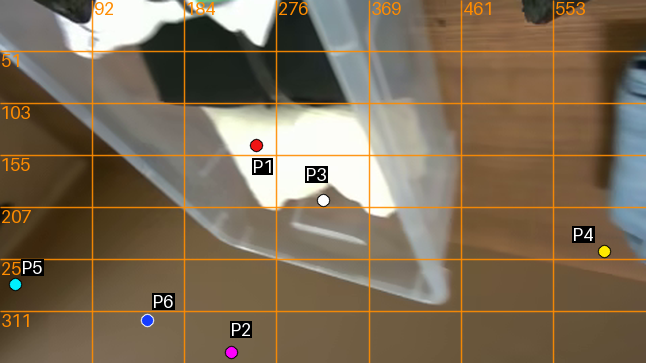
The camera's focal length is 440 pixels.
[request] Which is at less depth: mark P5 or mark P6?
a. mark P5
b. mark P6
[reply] b.
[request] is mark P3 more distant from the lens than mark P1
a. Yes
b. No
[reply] a.
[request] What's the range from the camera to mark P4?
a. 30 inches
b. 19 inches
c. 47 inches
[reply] b.
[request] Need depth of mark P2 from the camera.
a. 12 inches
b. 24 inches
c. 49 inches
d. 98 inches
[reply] b.
